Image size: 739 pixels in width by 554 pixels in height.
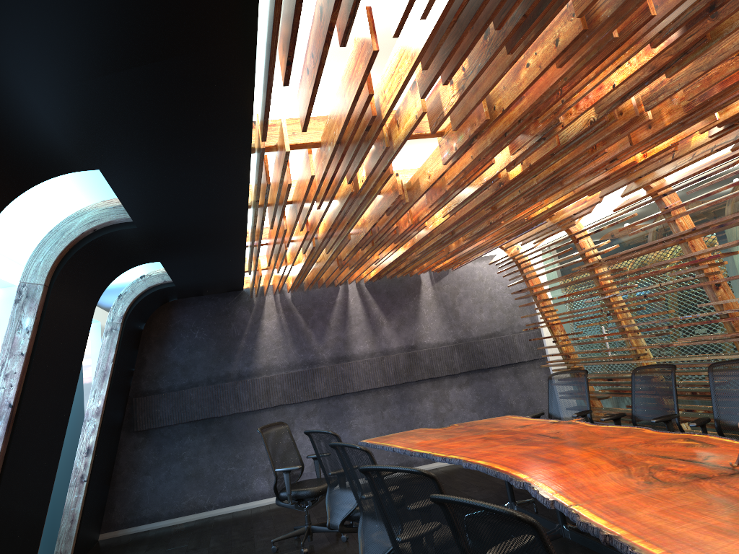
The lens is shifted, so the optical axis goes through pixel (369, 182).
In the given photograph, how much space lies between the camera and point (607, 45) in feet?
9.44

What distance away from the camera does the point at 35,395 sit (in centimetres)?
482

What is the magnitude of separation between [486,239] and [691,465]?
4.41 meters

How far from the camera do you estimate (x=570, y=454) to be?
15.5 ft

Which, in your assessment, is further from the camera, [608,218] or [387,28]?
[608,218]

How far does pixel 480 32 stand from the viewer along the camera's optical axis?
2.54m

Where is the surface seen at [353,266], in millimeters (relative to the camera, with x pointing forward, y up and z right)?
(8392, -1120, -206)

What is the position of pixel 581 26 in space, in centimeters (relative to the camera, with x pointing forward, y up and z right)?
(269, 66, 90)

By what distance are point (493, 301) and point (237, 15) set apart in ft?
29.4

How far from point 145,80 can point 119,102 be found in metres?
0.25

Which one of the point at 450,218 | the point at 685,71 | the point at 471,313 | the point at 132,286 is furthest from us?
the point at 471,313

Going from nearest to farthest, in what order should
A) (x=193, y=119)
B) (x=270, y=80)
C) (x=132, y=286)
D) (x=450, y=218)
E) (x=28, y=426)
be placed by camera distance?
(x=270, y=80) < (x=193, y=119) < (x=28, y=426) < (x=450, y=218) < (x=132, y=286)

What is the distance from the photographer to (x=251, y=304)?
385 inches

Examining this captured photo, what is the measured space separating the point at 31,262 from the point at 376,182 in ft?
8.74

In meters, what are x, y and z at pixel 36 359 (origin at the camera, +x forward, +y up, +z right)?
(4.72, -1.33, -2.49)

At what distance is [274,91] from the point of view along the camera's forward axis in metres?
4.30

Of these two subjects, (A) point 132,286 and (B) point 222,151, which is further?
(A) point 132,286

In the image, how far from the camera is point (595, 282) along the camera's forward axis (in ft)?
24.5

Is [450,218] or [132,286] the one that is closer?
[450,218]

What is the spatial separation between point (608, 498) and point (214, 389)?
704 centimetres

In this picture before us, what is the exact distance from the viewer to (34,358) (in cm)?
467

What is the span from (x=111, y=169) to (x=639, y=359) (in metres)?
5.97

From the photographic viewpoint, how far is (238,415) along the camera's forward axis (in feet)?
30.5
